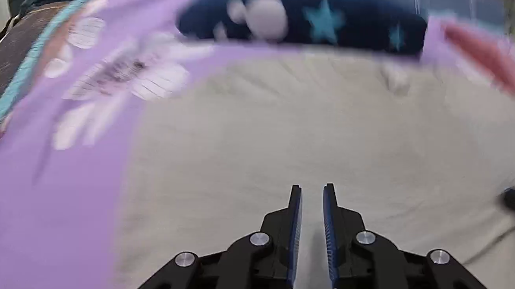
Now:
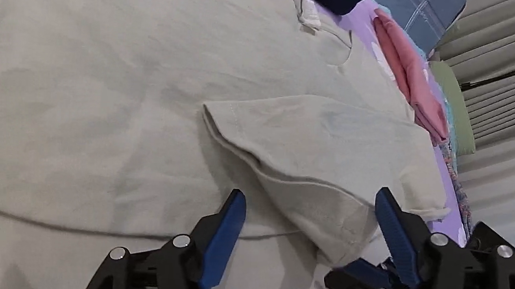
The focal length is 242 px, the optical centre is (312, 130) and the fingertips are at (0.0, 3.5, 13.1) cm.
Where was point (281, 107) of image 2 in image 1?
[412, 173]
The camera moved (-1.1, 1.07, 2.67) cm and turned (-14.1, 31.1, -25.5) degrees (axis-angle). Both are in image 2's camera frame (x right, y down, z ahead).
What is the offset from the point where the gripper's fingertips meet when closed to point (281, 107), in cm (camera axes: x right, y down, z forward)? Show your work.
In image 1: (412, 173)
Lens distortion: too large to triangulate
Depth ≈ 15.2 cm
Right of the camera = (x − centre x) × depth / focal length = (281 − 312) × 15.2 / 242 = -1.9 cm
Down from the camera = (y − centre y) × depth / focal length = (107 − 130) × 15.2 / 242 = -1.4 cm
From the fingertips = (right, down, depth) − fingertips = (-1.9, -1.4, 15.2) − (0.0, 3.5, 13.1) = (-1.9, -4.9, 2.1) cm
Would closing now pinch that exact spot? no
